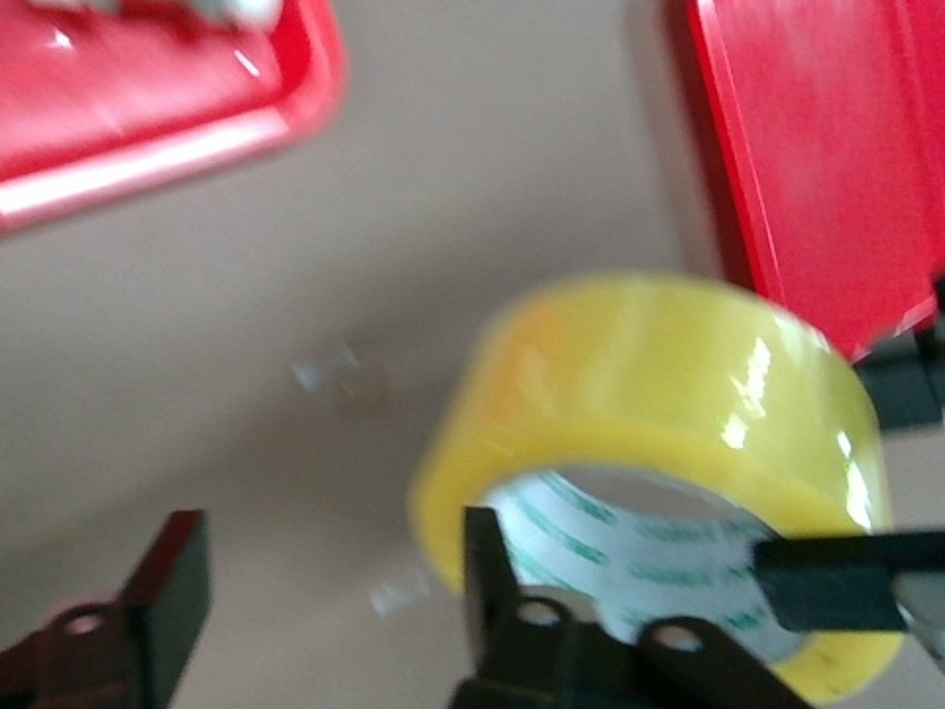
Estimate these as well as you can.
In the wrist camera image, pointing straight at the yellow roll requires the gripper to move up.
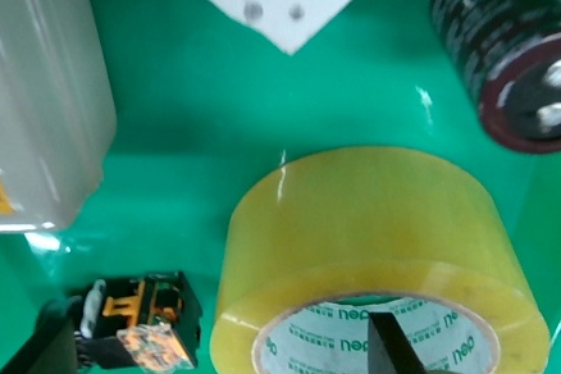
In the wrist camera image, pointing straight at the yellow roll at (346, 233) requires the gripper to move up.
